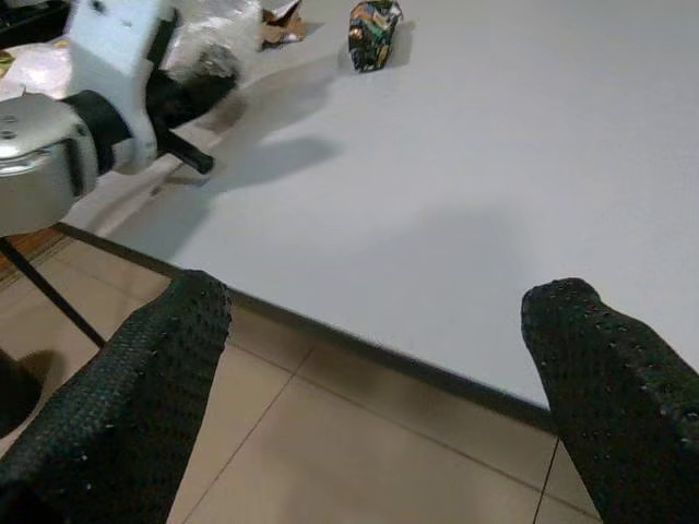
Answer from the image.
Pixel (492,211) is how far from the camera, in centimeters? Digits only. 21.5
Distance of pixel (22,82) from the lens, in centimeters? Digits only. 41.6
Determine whether pixel (570,309) or pixel (342,219) is closer to the camera. pixel (570,309)
What's the extra depth of pixel (351,79) beyond pixel (606,472), in centimeters? Digits only. 29.2
